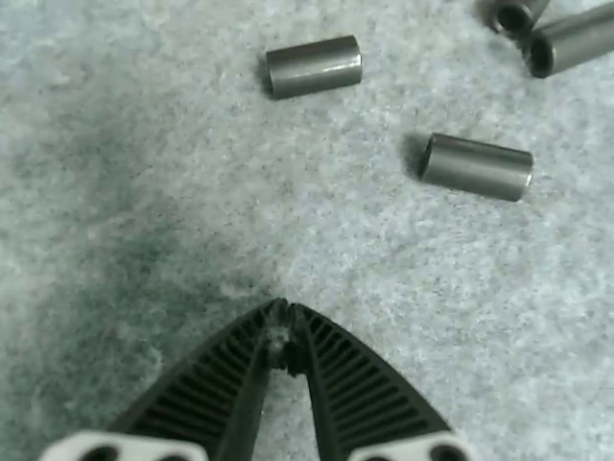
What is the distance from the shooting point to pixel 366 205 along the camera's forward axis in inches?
6.21

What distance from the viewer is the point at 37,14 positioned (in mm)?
186

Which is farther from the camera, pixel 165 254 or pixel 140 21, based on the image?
pixel 140 21

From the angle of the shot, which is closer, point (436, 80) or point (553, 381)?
point (553, 381)

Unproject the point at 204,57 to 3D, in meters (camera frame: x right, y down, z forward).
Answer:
(-0.046, -0.071, 0.178)

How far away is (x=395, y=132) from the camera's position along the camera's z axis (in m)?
0.166

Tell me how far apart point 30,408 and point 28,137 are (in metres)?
0.100

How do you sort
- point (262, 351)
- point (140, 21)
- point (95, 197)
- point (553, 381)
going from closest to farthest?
1. point (262, 351)
2. point (553, 381)
3. point (95, 197)
4. point (140, 21)

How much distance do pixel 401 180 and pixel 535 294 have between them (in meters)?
0.060

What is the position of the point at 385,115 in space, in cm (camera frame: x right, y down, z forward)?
(2.7, -4.5, 16.8)

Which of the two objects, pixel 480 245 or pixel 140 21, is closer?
pixel 480 245

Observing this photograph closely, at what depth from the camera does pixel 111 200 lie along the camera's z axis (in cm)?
16.0

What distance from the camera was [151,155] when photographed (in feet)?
0.543

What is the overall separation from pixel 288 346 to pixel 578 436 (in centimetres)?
9.8

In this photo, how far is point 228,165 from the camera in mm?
164

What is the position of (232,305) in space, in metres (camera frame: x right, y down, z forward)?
(-0.029, 0.026, 0.149)

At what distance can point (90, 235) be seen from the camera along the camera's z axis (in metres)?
0.157

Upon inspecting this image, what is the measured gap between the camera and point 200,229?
15.7 cm

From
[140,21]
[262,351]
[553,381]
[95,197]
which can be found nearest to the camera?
[262,351]

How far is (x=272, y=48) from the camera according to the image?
179 millimetres

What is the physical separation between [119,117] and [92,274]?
0.062 m

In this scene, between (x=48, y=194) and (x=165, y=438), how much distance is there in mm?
121

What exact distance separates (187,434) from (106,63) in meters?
0.157
